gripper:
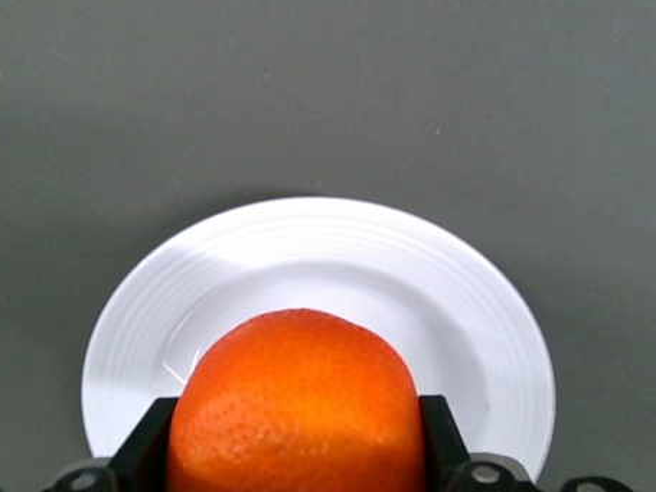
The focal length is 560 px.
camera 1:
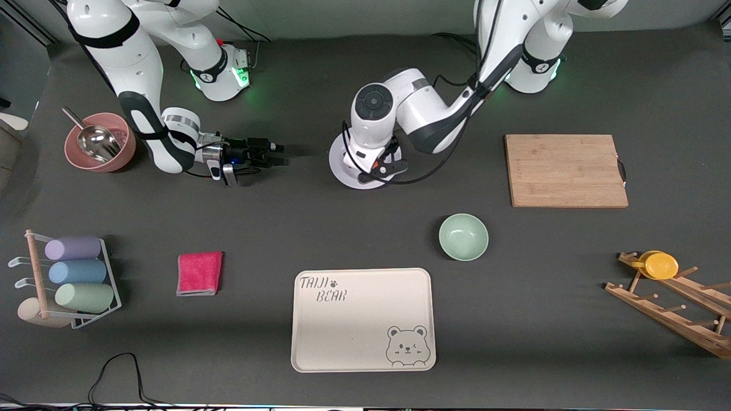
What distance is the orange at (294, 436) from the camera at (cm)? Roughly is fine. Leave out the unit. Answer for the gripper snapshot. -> 12
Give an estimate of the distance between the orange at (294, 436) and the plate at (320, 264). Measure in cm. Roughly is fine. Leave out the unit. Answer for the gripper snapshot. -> 13
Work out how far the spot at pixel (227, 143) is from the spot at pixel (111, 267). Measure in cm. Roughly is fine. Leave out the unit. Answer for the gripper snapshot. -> 9
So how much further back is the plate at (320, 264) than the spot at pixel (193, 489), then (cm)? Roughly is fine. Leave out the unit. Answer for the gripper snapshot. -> 12
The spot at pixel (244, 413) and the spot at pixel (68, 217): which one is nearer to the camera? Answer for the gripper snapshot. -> spot at pixel (244, 413)
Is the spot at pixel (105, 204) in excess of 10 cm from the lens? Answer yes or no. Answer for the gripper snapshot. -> Yes.
